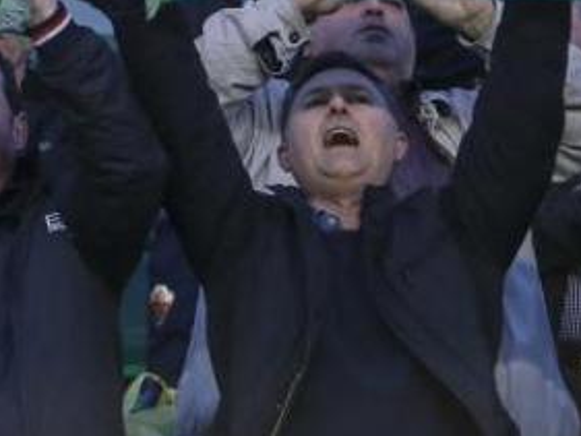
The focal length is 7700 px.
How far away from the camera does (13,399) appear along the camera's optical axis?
1579cm

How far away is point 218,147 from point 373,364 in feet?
1.97

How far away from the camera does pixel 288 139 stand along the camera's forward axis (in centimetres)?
1647

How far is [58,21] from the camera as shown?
15.6 meters

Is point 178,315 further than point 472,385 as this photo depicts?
Yes

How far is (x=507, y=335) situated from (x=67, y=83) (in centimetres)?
118

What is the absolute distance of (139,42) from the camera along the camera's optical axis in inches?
623

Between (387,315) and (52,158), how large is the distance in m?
1.35

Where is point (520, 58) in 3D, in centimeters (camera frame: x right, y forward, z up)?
(47, 1588, 33)

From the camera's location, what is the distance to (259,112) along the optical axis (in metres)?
17.6

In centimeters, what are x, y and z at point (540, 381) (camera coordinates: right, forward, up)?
(52, 1602, -34)

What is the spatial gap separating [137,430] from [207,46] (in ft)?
8.12

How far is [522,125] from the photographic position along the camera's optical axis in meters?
15.8

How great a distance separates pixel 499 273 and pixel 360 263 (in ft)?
0.99

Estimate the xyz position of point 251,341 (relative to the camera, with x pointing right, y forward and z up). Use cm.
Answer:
(-8, 1575, -25)

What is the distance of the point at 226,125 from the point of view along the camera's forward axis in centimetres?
1619

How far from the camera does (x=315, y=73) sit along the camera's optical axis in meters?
16.6

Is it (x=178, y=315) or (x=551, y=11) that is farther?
(x=178, y=315)

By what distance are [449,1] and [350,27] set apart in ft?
1.11

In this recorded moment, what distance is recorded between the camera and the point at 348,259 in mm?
15995
